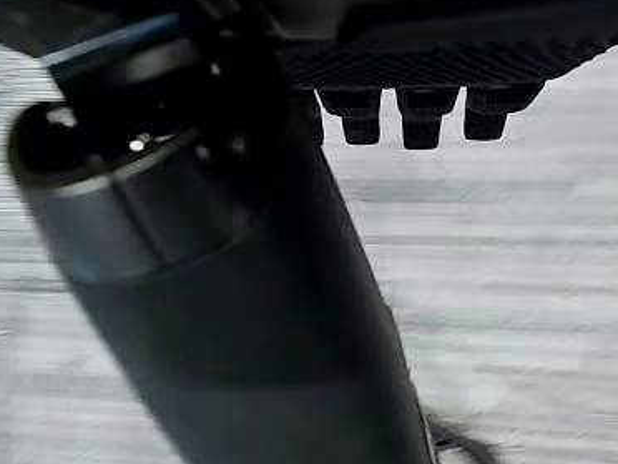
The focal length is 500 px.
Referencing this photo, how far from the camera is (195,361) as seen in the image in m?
0.07

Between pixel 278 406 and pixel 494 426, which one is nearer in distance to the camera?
pixel 278 406

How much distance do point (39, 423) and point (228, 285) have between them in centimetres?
84.7

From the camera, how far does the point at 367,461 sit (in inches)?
3.08

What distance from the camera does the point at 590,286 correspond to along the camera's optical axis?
22.11 inches

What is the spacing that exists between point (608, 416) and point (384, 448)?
0.60m

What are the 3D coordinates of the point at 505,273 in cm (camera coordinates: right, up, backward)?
(24.6, -5.2, -59.6)

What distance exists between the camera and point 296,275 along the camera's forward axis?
63 millimetres

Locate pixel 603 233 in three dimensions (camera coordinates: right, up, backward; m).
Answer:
(0.358, -0.002, -0.564)

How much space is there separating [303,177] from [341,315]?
0.061 ft

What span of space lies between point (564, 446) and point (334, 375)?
61.5 centimetres

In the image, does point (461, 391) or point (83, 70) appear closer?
point (83, 70)

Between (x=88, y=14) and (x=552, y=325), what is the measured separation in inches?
24.38

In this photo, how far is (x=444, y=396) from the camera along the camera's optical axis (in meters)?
0.60

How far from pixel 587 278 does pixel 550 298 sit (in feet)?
0.16

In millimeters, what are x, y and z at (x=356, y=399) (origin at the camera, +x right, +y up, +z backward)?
(7, -24, -71)

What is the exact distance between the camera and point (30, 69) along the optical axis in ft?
2.94

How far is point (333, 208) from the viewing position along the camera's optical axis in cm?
6.7

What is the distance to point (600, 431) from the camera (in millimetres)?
540

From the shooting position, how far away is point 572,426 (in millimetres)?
551

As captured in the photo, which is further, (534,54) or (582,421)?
(582,421)
